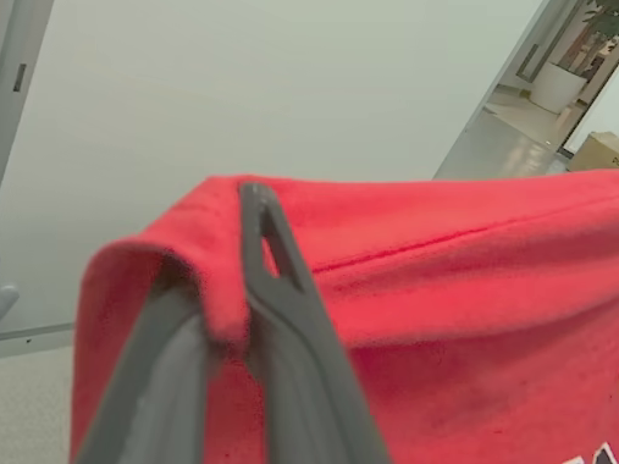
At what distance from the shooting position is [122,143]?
0.656 metres

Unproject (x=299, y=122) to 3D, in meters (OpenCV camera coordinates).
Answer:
(-0.013, -0.155, 0.848)

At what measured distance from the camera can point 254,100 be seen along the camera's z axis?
756 millimetres

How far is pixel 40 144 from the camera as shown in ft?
1.908

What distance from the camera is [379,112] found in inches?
38.08

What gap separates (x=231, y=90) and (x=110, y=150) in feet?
0.554

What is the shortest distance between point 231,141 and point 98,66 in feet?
0.776

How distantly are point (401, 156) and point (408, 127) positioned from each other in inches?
2.58

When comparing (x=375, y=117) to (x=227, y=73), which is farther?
(x=375, y=117)

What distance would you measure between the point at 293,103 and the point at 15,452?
57.2cm

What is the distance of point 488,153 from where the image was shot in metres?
3.108

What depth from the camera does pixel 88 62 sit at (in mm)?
562

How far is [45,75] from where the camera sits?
538mm

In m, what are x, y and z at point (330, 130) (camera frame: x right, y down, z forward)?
(0.032, -0.154, 0.908)

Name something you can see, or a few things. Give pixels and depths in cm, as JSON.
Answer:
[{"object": "metal post", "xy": [5, 56], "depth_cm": 49.7}]

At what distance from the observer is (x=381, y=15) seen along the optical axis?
0.818 metres
